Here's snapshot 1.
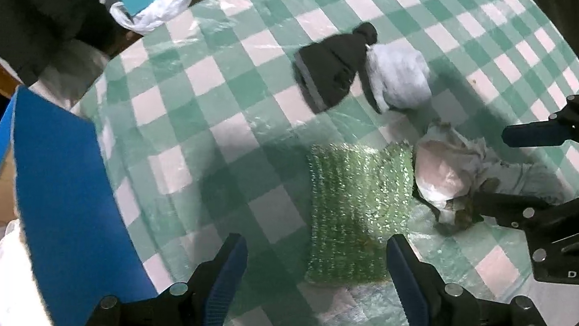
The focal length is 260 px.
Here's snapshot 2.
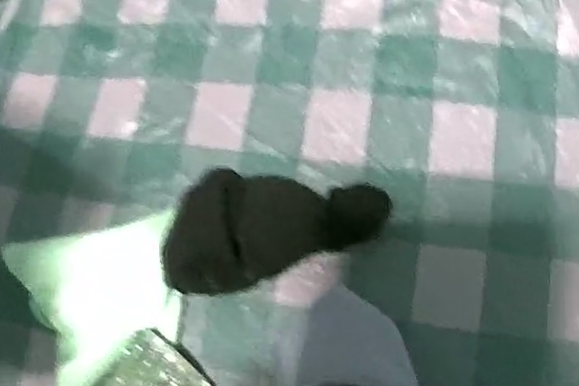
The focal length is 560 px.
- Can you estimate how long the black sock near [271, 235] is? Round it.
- roughly 8 centimeters
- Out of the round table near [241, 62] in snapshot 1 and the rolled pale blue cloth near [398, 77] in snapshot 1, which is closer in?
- the rolled pale blue cloth
